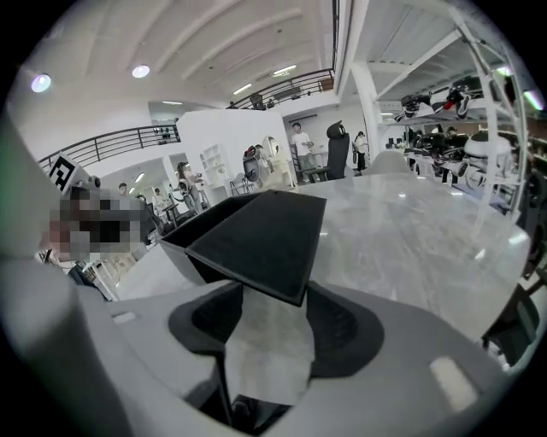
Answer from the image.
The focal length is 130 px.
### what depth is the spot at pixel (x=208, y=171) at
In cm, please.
413

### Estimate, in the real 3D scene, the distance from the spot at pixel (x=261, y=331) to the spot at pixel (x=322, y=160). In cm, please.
594

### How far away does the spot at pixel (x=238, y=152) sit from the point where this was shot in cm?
359

